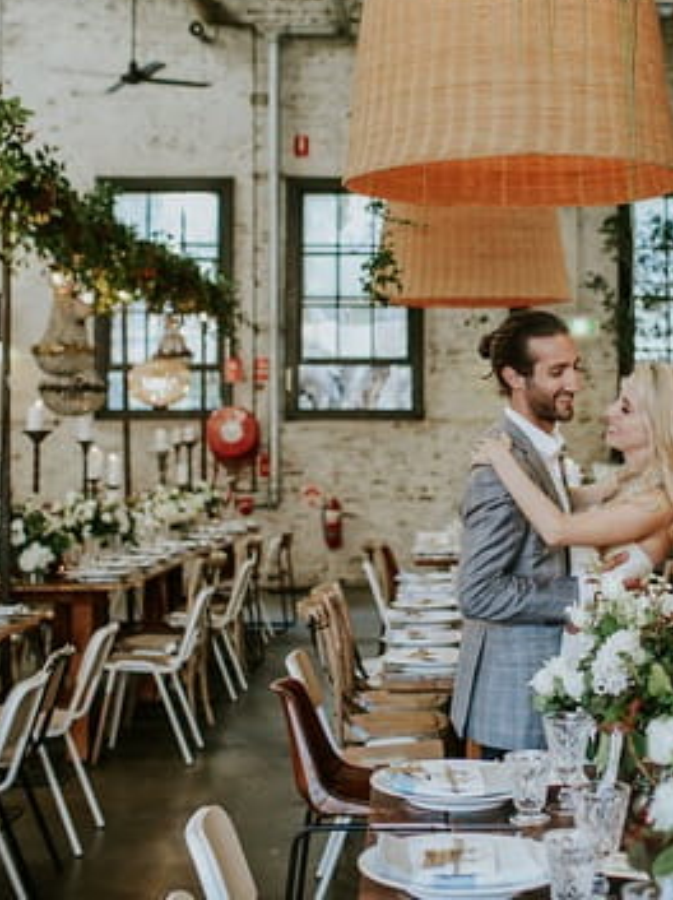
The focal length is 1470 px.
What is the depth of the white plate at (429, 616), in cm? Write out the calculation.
Edges: (389, 616), (461, 617)
True size ≈ 34.4 cm
Size in the image = √((461 − 389)² + (617 − 616)²) = 72 px
Distance = focal length × true size / size in the image = 1470 × 34.4 / 72 = 702.3 cm
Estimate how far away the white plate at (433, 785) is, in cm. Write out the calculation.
Edges: (371, 785), (512, 785)
True size ≈ 29.4 cm
Size in the image = 512 − 371 = 141 px
Distance = focal length × true size / size in the image = 1470 × 29.4 / 141 = 306.5 cm
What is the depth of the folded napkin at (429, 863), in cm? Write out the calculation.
Edges: (377, 857), (495, 861)
True size ≈ 20.7 cm
Size in the image = √((495 − 377)² + (861 − 857)²) = 118 px
Distance = focal length × true size / size in the image = 1470 × 20.7 / 118 = 257.9 cm
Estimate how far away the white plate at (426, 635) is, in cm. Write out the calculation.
Edges: (383, 637), (461, 636)
True size ≈ 34.4 cm
Size in the image = √((461 − 383)² + (637 − 636)²) = 78 px
Distance = focal length × true size / size in the image = 1470 × 34.4 / 78 = 648.3 cm
